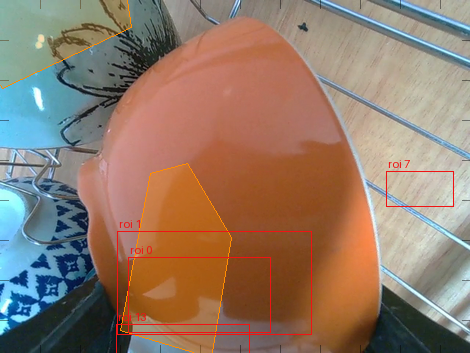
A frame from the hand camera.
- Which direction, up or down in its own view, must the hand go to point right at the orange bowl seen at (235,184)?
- Up
